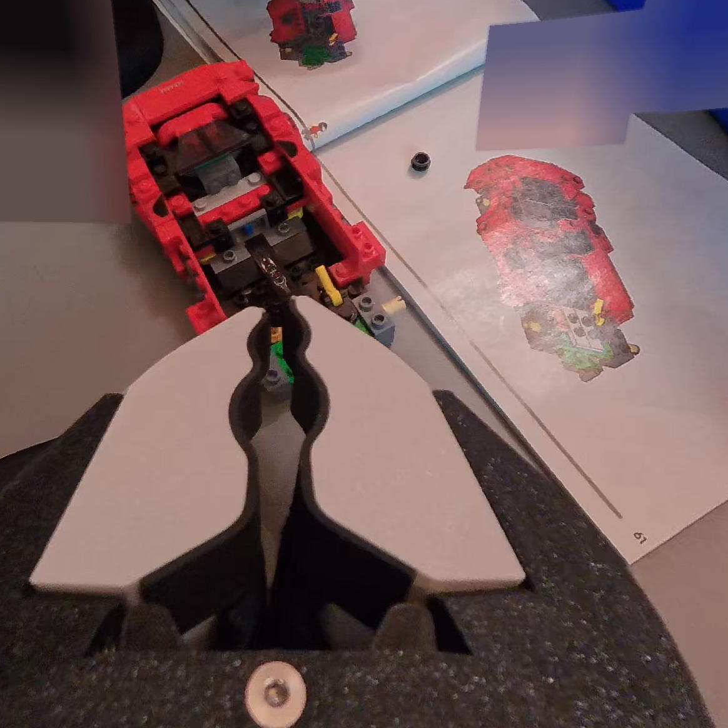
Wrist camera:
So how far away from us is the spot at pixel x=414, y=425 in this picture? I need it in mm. 90
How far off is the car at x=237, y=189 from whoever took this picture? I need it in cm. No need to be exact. 19
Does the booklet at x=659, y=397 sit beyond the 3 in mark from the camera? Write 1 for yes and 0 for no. 1
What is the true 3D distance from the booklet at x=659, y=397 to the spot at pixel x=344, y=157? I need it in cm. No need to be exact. 15
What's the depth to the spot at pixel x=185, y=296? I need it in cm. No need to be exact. 19
